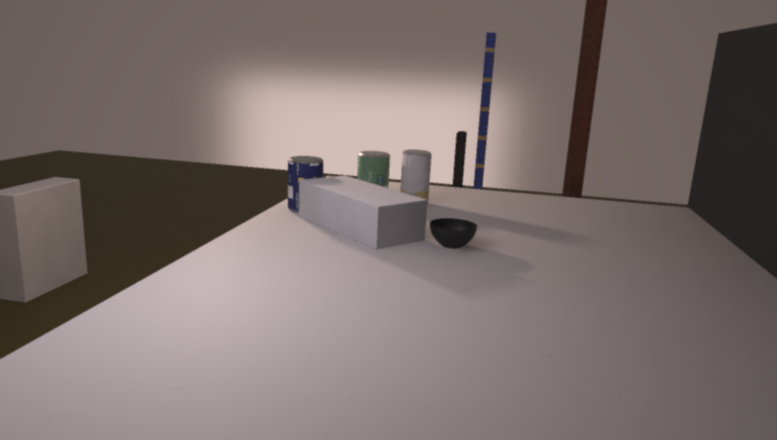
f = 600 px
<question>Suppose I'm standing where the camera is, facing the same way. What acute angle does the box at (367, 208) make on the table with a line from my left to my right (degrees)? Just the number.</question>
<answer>51</answer>
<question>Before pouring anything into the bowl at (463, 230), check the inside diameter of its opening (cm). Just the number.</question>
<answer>8.1</answer>
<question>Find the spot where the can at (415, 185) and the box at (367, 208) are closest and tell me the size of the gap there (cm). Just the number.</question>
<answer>14.4</answer>
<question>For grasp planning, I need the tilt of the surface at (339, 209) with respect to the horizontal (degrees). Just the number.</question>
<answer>90</answer>
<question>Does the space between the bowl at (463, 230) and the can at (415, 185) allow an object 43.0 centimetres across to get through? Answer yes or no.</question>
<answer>no</answer>
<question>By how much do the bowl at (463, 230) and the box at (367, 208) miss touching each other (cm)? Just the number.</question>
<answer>1.2</answer>
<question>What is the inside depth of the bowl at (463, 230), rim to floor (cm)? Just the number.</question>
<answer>3.7</answer>
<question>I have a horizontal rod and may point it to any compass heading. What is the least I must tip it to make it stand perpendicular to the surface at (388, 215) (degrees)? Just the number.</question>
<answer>0</answer>
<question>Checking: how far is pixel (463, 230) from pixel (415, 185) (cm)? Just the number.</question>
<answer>32.9</answer>
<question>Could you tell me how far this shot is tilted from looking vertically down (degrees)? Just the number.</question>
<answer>75</answer>
